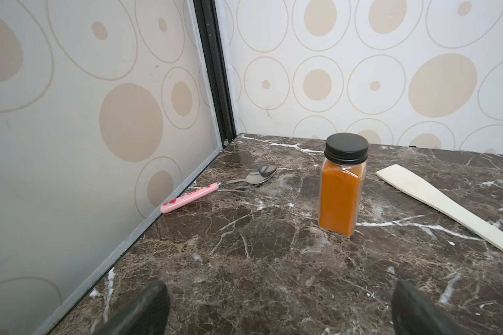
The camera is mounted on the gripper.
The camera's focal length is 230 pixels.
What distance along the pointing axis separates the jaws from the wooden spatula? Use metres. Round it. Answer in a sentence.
The approach-axis offset between the TCP and the wooden spatula is 0.22 m.
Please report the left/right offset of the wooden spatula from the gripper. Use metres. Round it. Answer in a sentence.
The off-center distance of the wooden spatula from the gripper centerline is 0.19 m right.
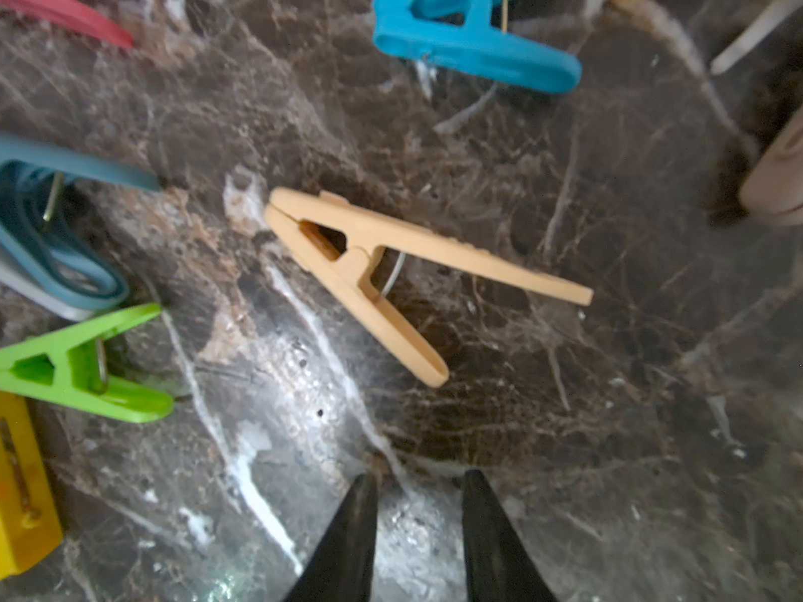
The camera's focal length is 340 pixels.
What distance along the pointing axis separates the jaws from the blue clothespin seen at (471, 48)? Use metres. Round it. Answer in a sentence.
The approach-axis offset between the TCP and the blue clothespin seen at (471, 48) is 0.03 m.
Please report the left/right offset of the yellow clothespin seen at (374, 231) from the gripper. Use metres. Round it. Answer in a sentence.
The off-center distance of the yellow clothespin seen at (374, 231) from the gripper centerline is 0.01 m left.
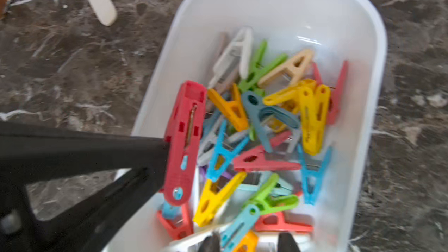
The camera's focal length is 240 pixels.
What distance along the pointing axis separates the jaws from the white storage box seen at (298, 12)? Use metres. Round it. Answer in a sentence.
The approach-axis offset between the TCP and the white storage box is 0.16 m.
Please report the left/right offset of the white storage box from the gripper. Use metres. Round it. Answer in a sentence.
The off-center distance of the white storage box from the gripper centerline is 0.04 m right.
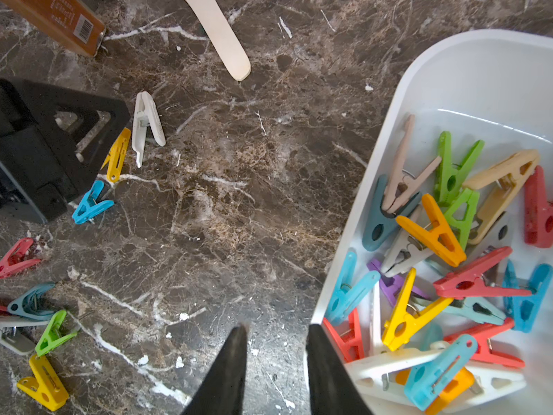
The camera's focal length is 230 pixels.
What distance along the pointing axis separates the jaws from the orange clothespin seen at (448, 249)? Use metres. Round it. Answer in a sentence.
The approach-axis offset between the TCP and the orange clothespin seen at (448, 249) is 0.07 m.
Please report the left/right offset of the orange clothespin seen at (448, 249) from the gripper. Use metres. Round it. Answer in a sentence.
The off-center distance of the orange clothespin seen at (448, 249) from the gripper centerline is 0.12 m right.
